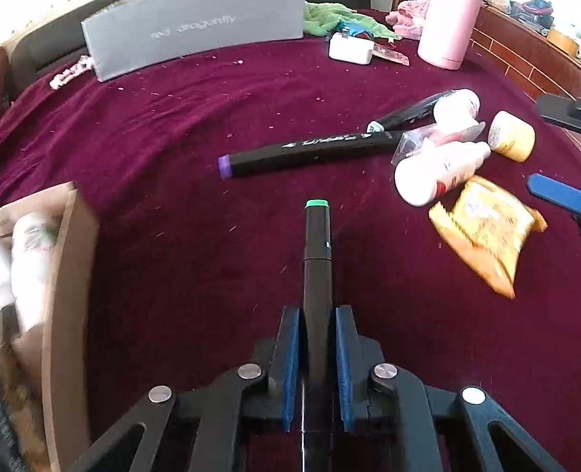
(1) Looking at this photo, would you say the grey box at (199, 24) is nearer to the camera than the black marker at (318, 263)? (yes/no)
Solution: no
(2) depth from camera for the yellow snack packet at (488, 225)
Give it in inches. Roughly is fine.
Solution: The yellow snack packet at (488, 225) sits 5 in from the camera.
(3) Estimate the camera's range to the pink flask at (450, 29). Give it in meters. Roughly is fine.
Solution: The distance from the camera to the pink flask at (450, 29) is 0.26 m.
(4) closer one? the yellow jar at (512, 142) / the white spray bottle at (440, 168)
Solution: In this photo, of the yellow jar at (512, 142) and the white spray bottle at (440, 168), the one closer to the camera is the white spray bottle.
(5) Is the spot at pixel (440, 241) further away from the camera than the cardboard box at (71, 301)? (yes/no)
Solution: yes
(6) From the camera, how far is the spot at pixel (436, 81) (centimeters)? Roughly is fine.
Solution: Along the camera's viewing axis, the spot at pixel (436, 81) is 28 cm out.
